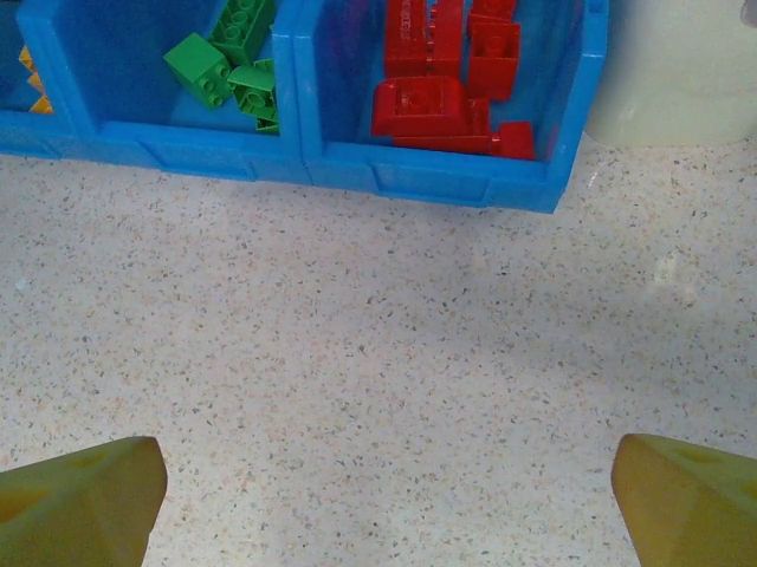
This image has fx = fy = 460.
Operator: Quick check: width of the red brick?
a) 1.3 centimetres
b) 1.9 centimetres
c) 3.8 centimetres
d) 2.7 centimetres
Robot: c)
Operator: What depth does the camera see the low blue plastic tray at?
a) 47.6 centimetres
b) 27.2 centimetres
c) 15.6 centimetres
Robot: b)
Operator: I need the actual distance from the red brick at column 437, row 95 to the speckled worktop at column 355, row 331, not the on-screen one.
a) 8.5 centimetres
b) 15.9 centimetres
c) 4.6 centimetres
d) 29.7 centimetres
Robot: b)
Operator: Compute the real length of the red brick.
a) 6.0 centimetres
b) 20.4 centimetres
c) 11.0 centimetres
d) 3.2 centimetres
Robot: a)
